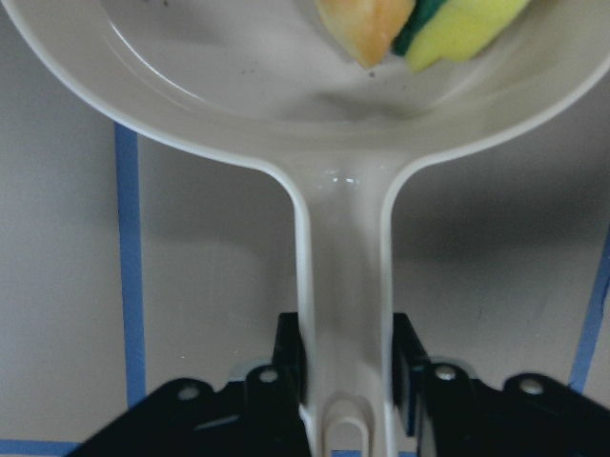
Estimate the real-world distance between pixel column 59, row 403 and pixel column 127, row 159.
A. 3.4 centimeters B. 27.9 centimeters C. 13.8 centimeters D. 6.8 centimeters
C
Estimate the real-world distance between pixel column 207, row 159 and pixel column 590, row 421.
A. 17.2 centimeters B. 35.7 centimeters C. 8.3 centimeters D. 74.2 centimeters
A
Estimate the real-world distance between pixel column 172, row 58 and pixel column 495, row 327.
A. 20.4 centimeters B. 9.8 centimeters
A
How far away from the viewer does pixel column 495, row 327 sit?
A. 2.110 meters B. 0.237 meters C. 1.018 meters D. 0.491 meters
B
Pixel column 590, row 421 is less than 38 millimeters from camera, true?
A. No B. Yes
A
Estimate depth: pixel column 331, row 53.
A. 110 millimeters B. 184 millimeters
B
